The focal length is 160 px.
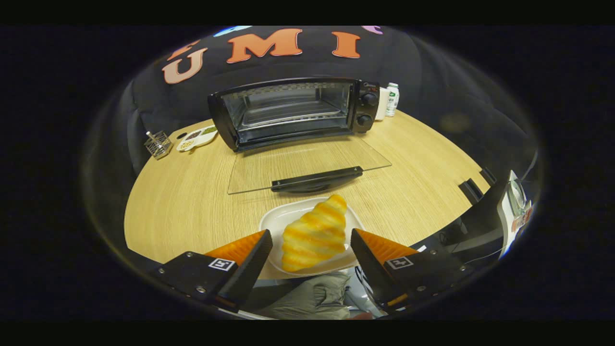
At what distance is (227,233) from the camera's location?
8.95 inches

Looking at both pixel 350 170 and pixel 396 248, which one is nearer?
pixel 396 248

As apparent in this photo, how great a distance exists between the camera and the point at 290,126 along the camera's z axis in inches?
13.51

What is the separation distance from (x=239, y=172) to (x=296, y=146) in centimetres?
15.6

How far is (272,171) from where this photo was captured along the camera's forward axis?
1.060ft

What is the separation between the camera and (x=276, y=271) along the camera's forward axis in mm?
177

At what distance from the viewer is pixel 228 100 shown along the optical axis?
0.240 metres

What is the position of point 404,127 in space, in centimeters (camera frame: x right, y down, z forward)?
(34.3, -22.1, 47.8)

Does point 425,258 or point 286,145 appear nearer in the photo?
point 425,258

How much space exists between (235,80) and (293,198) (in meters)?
0.733

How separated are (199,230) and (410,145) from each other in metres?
0.575

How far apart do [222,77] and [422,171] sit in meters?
0.915

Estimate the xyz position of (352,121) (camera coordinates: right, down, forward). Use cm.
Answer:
(9.8, -15.7, 34.2)

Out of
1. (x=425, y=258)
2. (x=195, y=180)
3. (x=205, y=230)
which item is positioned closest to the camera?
(x=425, y=258)

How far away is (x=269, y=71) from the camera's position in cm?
55.8

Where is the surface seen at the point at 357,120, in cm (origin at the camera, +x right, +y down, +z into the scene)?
(11.0, -16.1, 34.2)

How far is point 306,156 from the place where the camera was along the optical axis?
0.355 m

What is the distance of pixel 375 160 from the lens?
0.338m

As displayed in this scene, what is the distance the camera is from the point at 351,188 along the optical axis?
0.947 feet

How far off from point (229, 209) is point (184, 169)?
0.754 ft

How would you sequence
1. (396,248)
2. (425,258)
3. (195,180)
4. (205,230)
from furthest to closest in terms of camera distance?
(195,180), (205,230), (396,248), (425,258)

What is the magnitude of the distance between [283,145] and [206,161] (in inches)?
8.57
